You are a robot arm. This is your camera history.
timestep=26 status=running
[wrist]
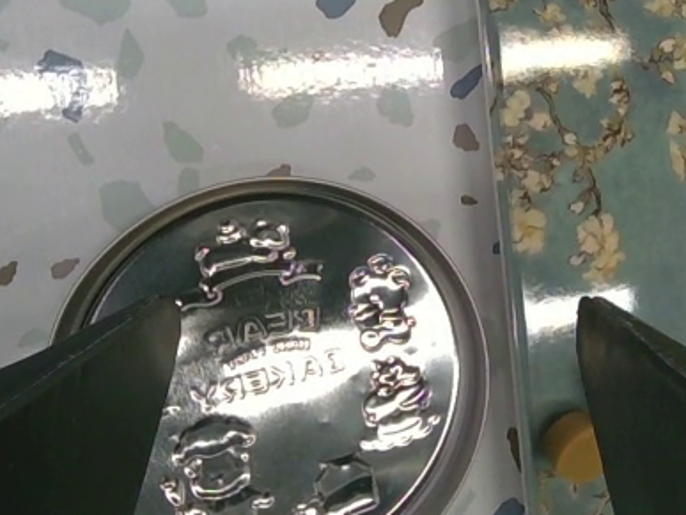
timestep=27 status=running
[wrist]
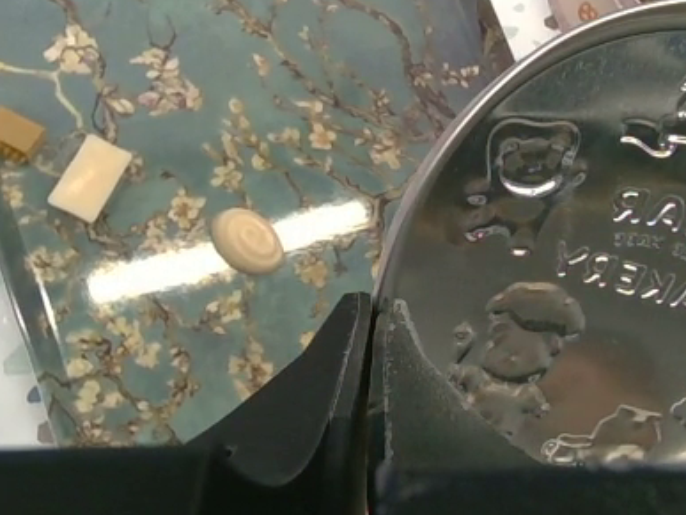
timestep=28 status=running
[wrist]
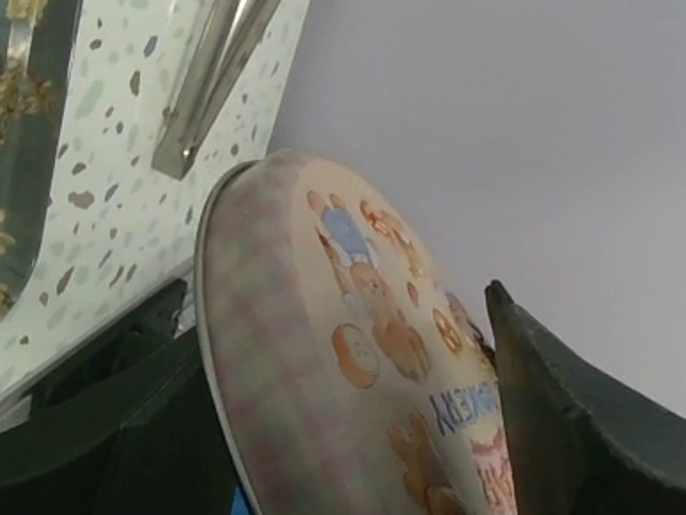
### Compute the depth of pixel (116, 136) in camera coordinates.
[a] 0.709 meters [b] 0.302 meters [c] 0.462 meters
[c] 0.462 meters

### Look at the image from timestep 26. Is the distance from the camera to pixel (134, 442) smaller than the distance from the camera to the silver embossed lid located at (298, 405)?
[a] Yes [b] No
[a] Yes

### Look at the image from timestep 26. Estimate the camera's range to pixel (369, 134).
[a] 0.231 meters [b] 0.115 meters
[a] 0.231 meters

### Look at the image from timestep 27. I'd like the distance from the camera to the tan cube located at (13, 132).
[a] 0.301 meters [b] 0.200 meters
[a] 0.301 meters

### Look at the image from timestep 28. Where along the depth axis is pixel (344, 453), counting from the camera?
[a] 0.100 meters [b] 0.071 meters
[a] 0.100 meters

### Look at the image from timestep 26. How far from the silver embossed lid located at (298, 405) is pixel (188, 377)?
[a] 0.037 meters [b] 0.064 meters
[a] 0.037 meters

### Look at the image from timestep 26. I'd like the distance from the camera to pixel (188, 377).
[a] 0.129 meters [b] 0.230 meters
[b] 0.230 meters

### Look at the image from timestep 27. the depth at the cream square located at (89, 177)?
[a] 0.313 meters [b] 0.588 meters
[a] 0.313 meters

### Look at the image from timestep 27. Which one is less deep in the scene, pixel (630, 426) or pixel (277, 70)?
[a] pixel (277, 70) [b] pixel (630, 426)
[b] pixel (630, 426)

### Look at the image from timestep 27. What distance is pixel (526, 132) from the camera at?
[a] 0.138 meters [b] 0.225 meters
[a] 0.138 meters

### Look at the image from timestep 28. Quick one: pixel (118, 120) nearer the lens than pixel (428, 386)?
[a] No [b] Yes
[a] No

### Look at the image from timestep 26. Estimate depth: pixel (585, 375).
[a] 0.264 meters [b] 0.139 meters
[b] 0.139 meters

